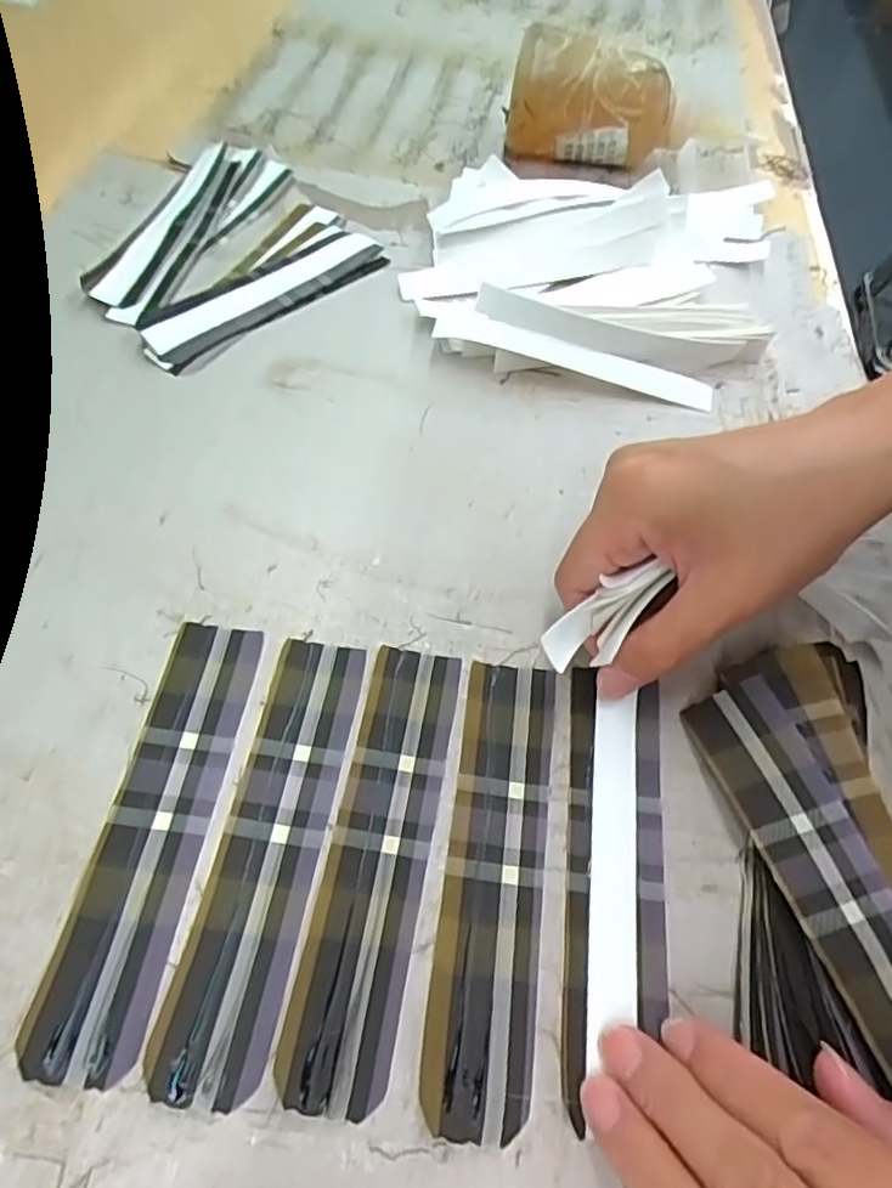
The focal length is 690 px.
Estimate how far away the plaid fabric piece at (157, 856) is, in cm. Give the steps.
Edges: (242, 631), (62, 1083)
Actual size ≈ 15.8 cm
Apparent size = √((242 − 62)² + (1083 − 631)²) = 487 px
Distance = focal length × actual size / apparent size = 690 × 15.8 / 487 = 22.4 cm
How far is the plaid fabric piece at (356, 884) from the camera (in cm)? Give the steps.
Edges: (410, 652), (323, 1115)
Actual size ≈ 15.4 cm
Apparent size = √((410 − 323)² + (1115 − 652)²) = 471 px
Distance = focal length × actual size / apparent size = 690 × 15.4 / 471 = 22.6 cm
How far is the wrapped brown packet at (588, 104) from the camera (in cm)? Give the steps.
Edges: (510, 96), (673, 96)
Actual size ≈ 10.4 cm
Apparent size = 673 − 510 = 163 px
Distance = focal length × actual size / apparent size = 690 × 10.4 / 163 = 44.0 cm
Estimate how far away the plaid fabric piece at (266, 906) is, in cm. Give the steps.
Edges: (326, 646), (194, 1104)
Actual size ≈ 15.4 cm
Apparent size = √((326 − 194)² + (1104 − 646)²) = 477 px
Distance = focal length × actual size / apparent size = 690 × 15.4 / 477 = 22.3 cm
